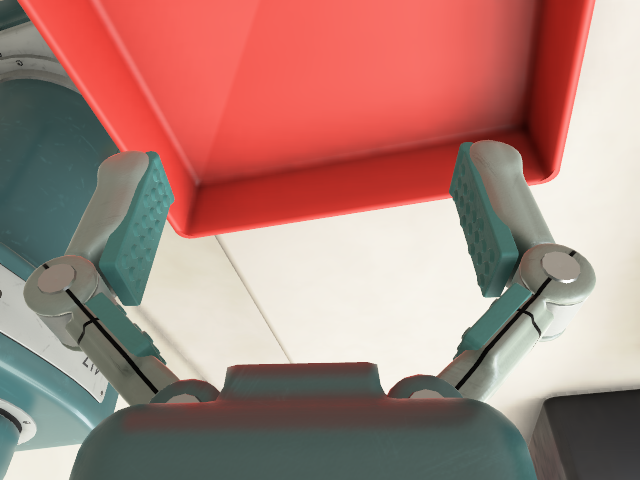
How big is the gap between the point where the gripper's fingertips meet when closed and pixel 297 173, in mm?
189

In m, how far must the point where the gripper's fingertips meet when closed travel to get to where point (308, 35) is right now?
0.152

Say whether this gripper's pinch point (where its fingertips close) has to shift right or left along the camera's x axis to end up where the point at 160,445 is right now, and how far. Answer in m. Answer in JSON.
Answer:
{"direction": "left", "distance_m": 0.016}

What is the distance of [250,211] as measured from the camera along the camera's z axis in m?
0.293

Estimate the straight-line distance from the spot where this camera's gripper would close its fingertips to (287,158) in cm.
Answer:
19.0

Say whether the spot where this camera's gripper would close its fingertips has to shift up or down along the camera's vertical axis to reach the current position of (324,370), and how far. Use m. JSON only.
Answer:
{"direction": "down", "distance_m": 0.036}

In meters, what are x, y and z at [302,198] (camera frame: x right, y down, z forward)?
(-0.011, -0.025, 0.291)

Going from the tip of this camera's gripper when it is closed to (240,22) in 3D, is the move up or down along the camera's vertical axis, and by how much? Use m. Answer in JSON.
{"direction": "up", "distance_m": 0.090}

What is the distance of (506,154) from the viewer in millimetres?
107

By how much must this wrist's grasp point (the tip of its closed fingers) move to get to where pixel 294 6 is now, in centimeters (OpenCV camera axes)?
(-1.0, -9.5, 11.4)

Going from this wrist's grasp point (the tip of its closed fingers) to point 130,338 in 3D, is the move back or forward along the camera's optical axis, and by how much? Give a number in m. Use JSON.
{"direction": "back", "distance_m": 0.037}

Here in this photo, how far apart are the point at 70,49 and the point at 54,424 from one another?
1.073 feet

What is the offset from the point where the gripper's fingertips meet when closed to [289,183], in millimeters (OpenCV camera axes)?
(-17, -18, 183)

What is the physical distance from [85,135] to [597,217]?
1.705 feet

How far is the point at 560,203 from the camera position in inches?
13.59

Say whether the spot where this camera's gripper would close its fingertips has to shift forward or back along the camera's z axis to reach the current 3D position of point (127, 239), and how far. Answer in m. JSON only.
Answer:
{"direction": "back", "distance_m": 0.022}

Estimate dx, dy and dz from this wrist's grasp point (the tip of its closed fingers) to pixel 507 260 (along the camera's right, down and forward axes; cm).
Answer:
(3.8, 2.1, -2.7)

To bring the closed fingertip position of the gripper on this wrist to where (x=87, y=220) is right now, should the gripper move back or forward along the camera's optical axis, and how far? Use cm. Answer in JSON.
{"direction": "back", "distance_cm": 1.9}

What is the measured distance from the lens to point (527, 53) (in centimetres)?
25.2

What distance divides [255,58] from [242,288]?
1.509 m
